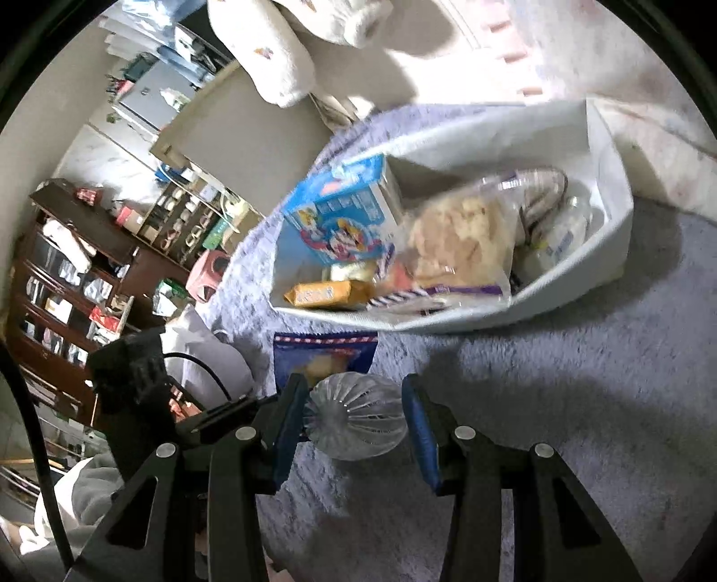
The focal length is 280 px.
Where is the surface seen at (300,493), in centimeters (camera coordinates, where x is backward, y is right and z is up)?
(-28.2, -7.0, -22.7)

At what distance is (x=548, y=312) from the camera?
0.205 metres

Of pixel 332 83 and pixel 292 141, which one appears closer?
pixel 332 83

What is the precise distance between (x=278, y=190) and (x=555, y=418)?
2.780 ft

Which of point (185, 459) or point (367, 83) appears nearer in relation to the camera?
point (185, 459)

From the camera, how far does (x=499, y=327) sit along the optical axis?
0.761 feet

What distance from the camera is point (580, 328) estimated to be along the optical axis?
0.596 ft

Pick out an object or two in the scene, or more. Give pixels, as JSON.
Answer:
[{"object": "clear ribbed bottle", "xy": [354, 417]}]

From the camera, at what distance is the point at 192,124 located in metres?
0.533

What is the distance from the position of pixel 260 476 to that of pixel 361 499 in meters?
0.232

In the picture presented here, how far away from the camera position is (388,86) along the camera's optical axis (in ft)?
1.435

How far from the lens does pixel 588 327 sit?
6.95 inches

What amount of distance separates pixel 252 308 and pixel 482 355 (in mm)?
454

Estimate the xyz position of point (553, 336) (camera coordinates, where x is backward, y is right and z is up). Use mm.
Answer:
(-197, 168, -24)

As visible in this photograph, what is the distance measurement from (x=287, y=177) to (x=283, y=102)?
12.53 inches

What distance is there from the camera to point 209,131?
571 mm

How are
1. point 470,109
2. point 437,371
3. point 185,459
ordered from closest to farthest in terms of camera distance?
1. point 185,459
2. point 437,371
3. point 470,109

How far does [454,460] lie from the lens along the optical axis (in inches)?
2.70
